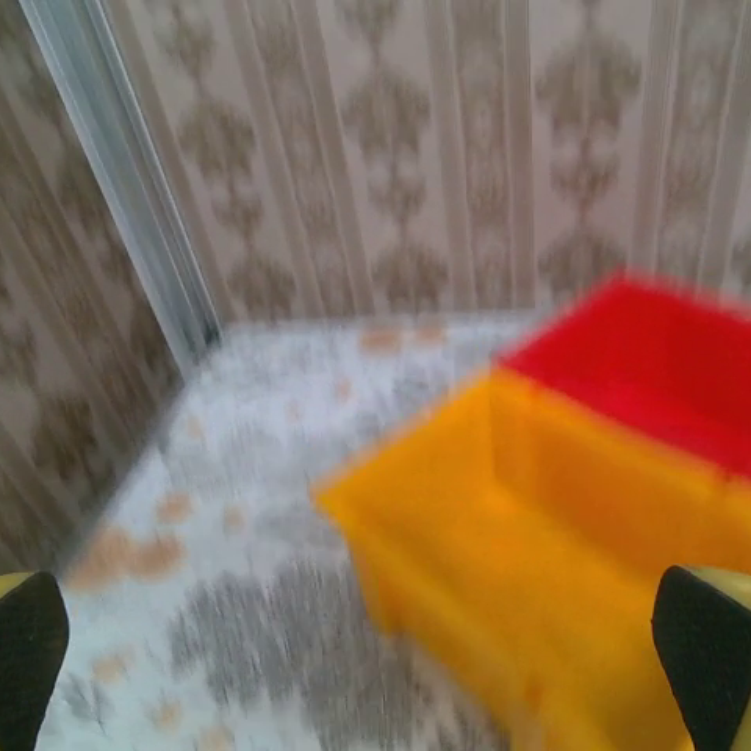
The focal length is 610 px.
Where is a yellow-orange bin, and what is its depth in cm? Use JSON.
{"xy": [517, 528], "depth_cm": 32.8}
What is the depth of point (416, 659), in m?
0.28
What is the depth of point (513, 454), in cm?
32.3
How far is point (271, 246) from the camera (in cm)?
54.7
